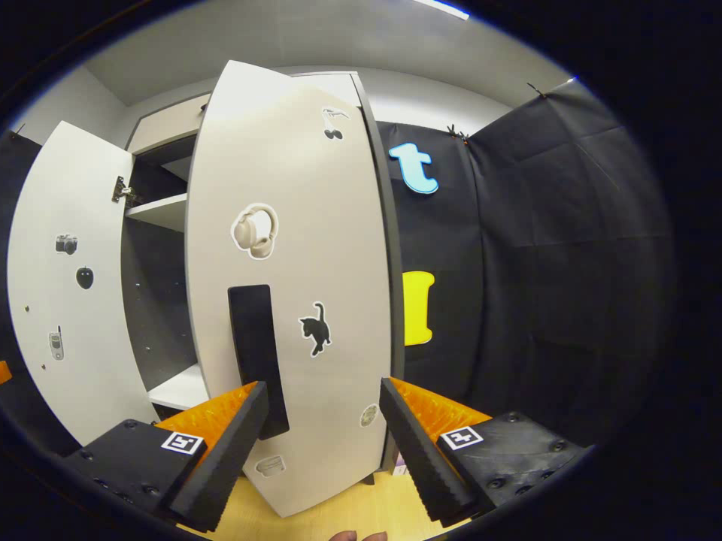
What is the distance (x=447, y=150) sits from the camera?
1038 mm

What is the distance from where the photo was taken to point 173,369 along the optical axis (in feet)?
1.361

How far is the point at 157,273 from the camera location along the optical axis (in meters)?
0.419

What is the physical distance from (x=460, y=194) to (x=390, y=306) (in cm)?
92.5

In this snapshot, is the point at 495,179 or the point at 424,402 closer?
the point at 424,402

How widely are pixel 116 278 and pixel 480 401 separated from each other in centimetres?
144.8

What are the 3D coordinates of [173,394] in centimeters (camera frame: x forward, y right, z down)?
(33.1, -38.9, 31.0)

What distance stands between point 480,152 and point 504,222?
1.432ft

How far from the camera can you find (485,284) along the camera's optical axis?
1012 millimetres

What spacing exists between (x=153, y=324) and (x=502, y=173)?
137.6 centimetres

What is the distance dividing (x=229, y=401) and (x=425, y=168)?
1142 mm

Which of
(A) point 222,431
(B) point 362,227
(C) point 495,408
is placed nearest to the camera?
(A) point 222,431

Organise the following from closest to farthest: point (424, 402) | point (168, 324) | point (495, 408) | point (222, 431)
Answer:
point (222, 431) < point (424, 402) < point (168, 324) < point (495, 408)

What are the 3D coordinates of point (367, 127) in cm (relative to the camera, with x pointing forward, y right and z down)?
(35.6, 2.5, -28.7)

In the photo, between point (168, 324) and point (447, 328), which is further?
point (447, 328)

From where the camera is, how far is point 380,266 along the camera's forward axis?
33.9 cm

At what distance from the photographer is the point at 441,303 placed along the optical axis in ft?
3.154

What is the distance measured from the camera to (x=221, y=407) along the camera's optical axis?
0.292 ft

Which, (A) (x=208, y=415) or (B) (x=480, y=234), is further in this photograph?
(B) (x=480, y=234)

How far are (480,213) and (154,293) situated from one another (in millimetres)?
1288

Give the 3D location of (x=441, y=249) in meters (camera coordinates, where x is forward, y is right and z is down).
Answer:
(0.972, 0.345, -0.102)

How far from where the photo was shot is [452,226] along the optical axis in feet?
3.257

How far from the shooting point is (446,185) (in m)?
1.005
